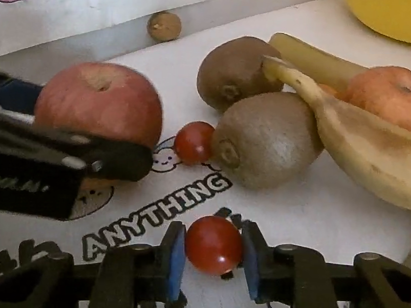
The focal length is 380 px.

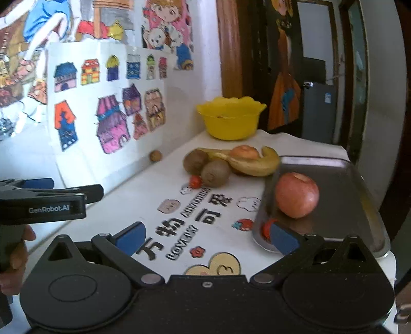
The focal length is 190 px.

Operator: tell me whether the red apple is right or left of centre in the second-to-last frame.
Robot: Right
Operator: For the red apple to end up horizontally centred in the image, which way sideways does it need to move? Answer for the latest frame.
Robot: Left
